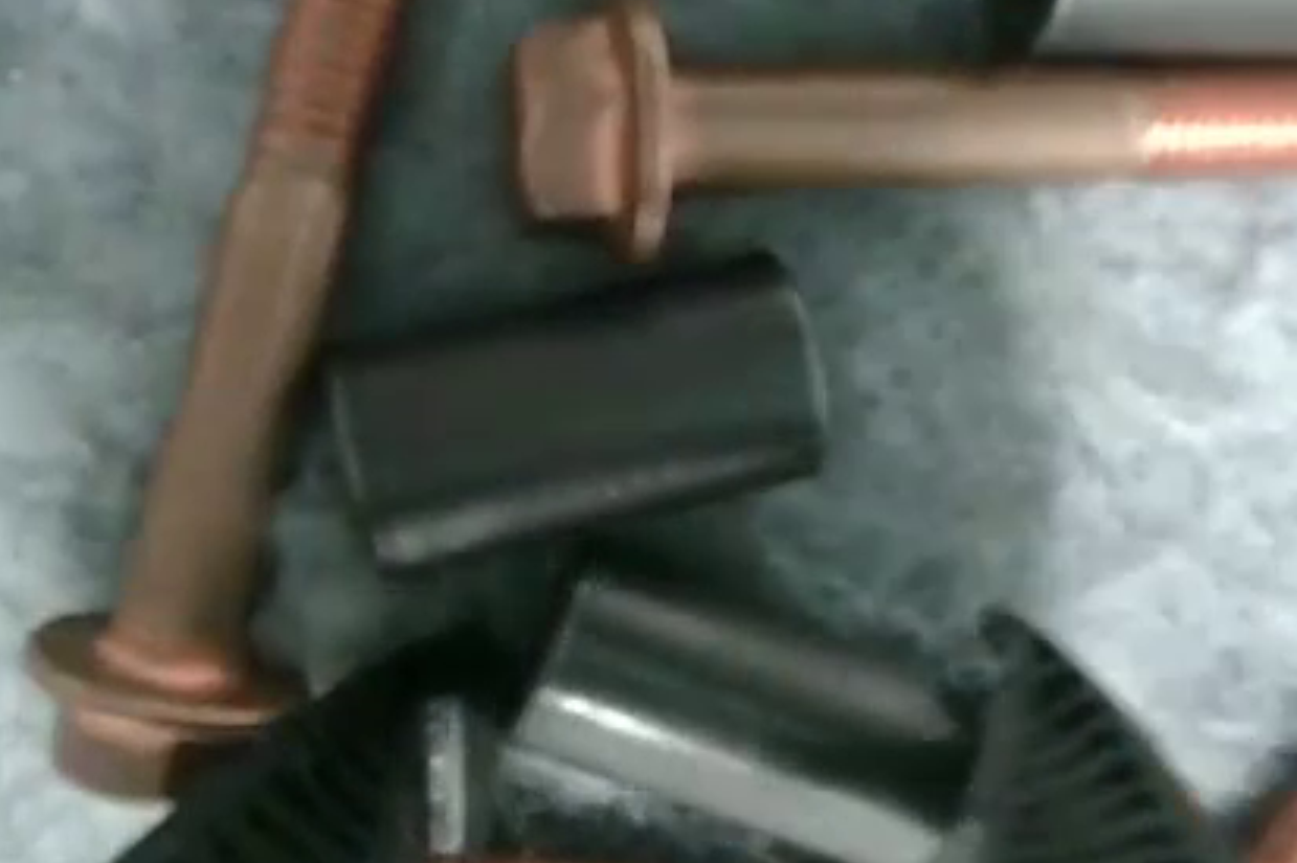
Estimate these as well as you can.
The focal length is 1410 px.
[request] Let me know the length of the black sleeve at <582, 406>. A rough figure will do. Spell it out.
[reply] thirty-three millimetres
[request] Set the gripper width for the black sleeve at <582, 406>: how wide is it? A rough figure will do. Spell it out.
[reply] sixteen millimetres
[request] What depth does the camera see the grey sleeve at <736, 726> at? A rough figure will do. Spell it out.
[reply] one hundred five millimetres
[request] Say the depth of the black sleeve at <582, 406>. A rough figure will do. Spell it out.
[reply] ninety-seven millimetres
